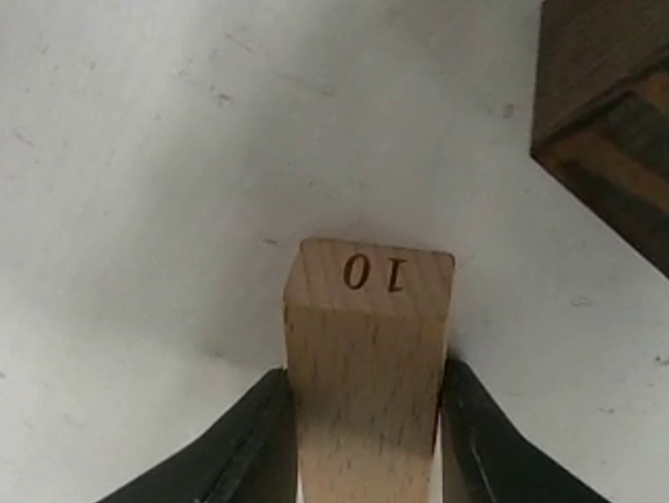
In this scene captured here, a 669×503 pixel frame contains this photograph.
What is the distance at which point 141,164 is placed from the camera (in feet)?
0.419

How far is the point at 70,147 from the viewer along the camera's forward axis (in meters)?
0.128

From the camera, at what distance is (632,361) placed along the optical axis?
0.443ft

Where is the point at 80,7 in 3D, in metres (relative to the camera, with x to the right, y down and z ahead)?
(-0.033, -0.032, 0.111)

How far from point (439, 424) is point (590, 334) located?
0.030 m

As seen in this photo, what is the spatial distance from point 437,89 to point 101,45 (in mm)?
45

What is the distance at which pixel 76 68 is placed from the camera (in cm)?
11.8

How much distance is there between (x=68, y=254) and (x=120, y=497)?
6.6cm

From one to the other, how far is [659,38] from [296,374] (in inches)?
3.36

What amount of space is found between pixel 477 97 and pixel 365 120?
16 mm

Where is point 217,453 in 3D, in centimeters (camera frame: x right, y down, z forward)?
(-1.4, 2.5, 10.1)

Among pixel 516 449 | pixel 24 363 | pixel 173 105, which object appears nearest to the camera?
pixel 516 449

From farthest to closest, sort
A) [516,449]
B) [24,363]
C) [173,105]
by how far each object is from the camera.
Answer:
[24,363], [173,105], [516,449]

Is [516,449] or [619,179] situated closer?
[619,179]

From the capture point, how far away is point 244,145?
4.76 inches

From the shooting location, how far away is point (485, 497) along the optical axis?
0.085 metres

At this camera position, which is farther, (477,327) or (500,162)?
(477,327)

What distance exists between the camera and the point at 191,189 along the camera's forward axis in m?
0.129

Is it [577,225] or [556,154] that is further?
[577,225]

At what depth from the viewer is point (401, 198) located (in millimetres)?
121

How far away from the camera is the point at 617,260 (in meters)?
0.121

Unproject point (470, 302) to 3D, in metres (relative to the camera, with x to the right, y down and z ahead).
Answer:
(0.022, 0.008, 0.133)

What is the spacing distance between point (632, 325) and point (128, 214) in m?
0.083
